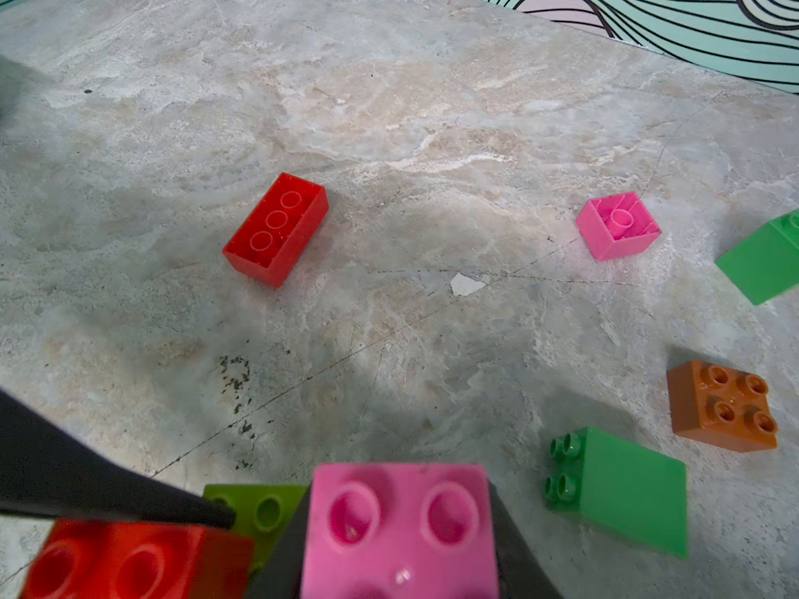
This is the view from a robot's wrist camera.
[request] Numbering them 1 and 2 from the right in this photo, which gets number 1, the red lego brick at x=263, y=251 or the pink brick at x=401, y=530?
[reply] The pink brick.
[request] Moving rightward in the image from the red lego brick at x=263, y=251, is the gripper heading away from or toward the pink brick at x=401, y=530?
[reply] Toward.
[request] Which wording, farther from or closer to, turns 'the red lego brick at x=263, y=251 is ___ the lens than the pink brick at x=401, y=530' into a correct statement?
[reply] Farther from.
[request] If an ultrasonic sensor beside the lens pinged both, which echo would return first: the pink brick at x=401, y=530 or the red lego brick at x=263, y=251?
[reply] The pink brick.
